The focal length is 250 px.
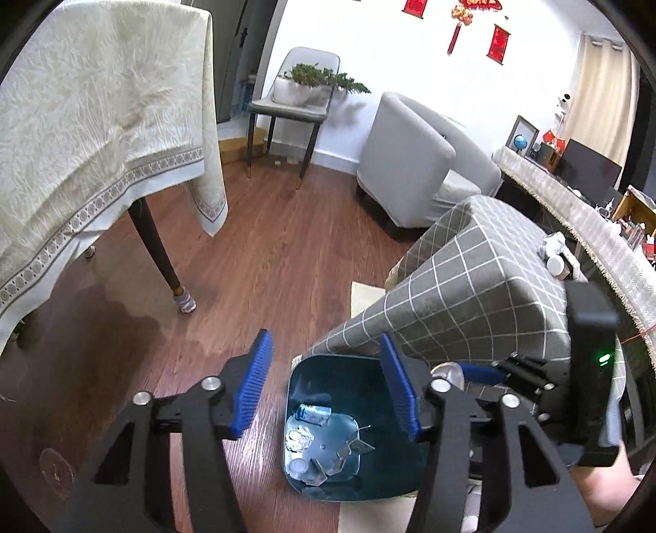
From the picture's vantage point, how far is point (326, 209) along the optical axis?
123.3 centimetres

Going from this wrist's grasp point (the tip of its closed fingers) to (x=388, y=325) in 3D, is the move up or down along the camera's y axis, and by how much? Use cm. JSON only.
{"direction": "down", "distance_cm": 3.8}

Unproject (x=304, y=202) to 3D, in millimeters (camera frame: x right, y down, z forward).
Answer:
(-106, -347, 1236)

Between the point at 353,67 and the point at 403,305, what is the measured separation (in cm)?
159.2

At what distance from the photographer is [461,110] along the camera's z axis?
126.3 cm

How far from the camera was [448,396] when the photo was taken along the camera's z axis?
7.2 centimetres

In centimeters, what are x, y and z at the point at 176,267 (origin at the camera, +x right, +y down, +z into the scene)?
(-50.2, -1.2, 73.9)

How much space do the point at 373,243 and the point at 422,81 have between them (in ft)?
3.83

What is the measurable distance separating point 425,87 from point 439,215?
0.93m

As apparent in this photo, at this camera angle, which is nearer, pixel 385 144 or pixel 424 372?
pixel 424 372

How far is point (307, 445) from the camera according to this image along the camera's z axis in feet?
1.52

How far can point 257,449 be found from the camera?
1.470ft

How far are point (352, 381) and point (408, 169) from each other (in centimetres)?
90.7

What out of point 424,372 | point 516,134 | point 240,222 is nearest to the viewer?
point 424,372

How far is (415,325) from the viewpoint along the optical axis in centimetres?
31.3

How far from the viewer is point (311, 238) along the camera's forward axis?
103.9 centimetres

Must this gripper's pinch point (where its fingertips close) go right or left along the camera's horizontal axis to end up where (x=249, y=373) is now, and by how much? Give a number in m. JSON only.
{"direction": "left", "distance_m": 0.029}

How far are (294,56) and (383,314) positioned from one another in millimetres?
1606

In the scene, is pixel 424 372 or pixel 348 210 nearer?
pixel 424 372

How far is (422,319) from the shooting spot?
0.995ft

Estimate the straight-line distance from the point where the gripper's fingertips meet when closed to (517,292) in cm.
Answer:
22.3

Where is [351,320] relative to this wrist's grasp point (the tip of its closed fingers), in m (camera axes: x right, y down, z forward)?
(0.040, 0.041, 0.251)

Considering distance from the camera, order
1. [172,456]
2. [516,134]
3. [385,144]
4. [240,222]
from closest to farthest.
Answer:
[172,456], [240,222], [385,144], [516,134]

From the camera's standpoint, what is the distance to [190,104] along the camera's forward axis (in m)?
0.26

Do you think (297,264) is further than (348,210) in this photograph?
No

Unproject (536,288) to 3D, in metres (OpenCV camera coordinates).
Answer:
(0.245, 0.020, 0.215)

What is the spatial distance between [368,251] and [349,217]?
246 millimetres
